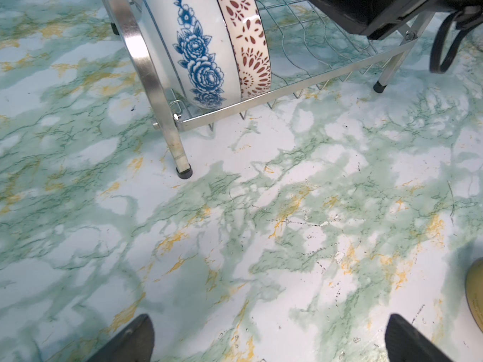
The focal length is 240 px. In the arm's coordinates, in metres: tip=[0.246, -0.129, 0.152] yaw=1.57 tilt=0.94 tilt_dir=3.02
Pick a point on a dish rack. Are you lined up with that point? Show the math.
Dish rack: pixel (332, 54)
Where the gripper would land if it went straight down: (240, 321)
Error right in the image ≈ 0.135 m
Error up in the image ≈ 0.361 m
Image right, in the arm's axes = (cos(yaw), sin(yaw)) = (cos(1.57), sin(1.57)) = (0.001, 1.000)
Image up, in the arm's axes = (-sin(yaw), cos(yaw)) = (-1.000, 0.001)
Move = error right × image right + error up × image up = 0.135 × (0.001, 1.000) + 0.361 × (-1.000, 0.001) = (-0.361, 0.135) m
Goal = tip + move = (0.246, -0.129) + (-0.361, 0.135) = (-0.115, 0.006) m
Length of the move = √((-0.361)² + 0.135²) = 0.385 m
Lined up (within 0.02 m)? 0.385 ≥ 0.02, so no
